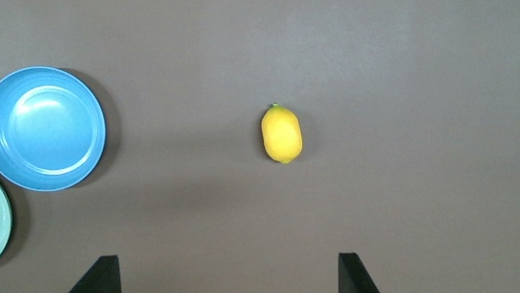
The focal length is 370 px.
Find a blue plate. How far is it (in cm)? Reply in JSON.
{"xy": [42, 121], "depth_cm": 59.5}
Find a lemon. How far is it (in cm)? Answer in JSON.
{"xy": [283, 141], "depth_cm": 55.1}
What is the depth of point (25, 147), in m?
0.596
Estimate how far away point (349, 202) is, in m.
0.616
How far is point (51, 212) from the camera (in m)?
0.619
